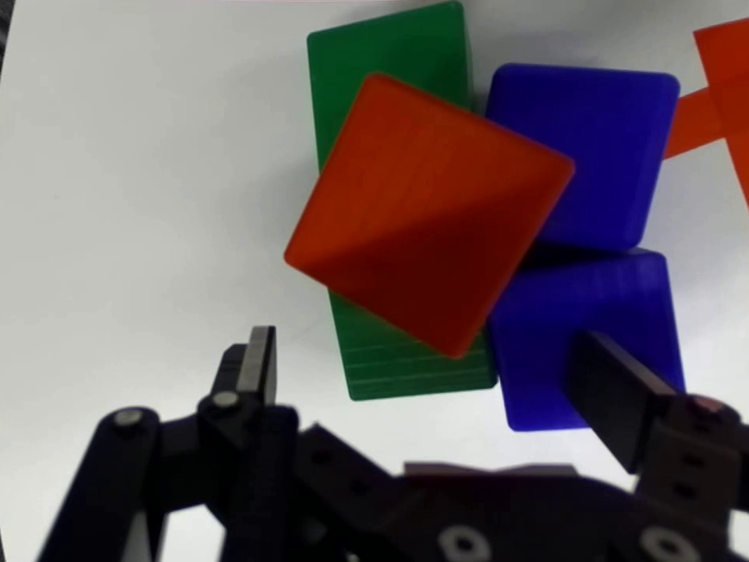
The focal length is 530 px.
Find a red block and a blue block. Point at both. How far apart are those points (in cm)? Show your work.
Red block: at (438, 190), depth ~ 11.8 cm
Blue block: at (594, 112), depth ~ 15.0 cm
Offset across the image ~ 5.8 cm
Depth offset = 15.0 - 11.8 = 3.2 cm
Straight-line distance = sqrt(offset across the image**2 + depth offset**2) = sqrt(5.8**2 + 3.2**2) = 6.6 cm
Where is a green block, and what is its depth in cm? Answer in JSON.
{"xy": [407, 45], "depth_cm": 16.3}
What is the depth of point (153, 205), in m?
0.260
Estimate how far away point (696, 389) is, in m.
0.194
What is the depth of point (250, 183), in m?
0.242
